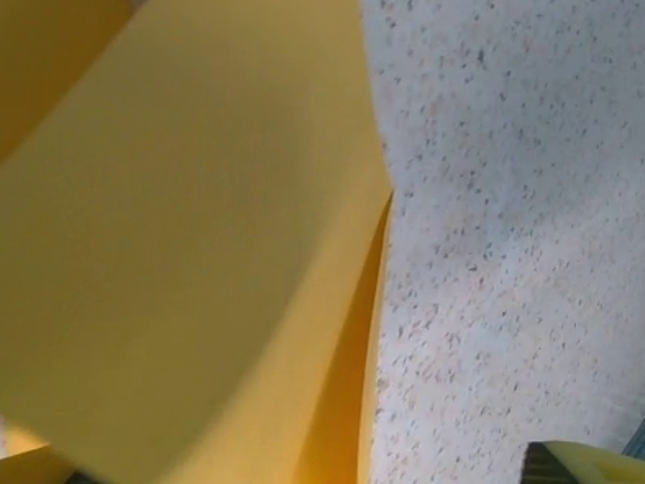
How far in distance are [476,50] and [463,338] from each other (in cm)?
9.5

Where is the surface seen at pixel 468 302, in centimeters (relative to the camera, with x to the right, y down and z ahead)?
(4.9, 2.0, 21.6)

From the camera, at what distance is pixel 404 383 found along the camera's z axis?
0.640 ft

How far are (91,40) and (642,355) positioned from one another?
443 mm

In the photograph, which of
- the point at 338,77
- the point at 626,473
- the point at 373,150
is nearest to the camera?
the point at 626,473

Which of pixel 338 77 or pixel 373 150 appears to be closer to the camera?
pixel 338 77

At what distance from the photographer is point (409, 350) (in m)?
0.192

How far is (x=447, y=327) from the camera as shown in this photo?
0.208 meters

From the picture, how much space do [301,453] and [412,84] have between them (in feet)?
0.316

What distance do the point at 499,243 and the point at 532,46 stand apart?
2.64 inches

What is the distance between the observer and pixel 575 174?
0.874 feet

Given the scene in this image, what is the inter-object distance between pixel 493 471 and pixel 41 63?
245mm

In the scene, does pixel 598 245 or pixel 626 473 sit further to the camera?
pixel 598 245

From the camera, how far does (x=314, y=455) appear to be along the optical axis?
161mm

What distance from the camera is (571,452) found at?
0.272 feet

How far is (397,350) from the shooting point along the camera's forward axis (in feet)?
0.614

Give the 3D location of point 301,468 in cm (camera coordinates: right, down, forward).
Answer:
(-0.5, 5.5, 15.6)

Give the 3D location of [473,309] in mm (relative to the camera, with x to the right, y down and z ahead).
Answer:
(52, 23, 220)

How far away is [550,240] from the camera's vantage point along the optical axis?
0.858 feet

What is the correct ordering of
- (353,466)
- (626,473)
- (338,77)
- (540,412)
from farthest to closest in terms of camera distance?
(540,412)
(353,466)
(338,77)
(626,473)

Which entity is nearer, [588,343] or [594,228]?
[594,228]

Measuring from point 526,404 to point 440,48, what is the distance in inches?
6.94

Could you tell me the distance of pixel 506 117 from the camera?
20.8 centimetres
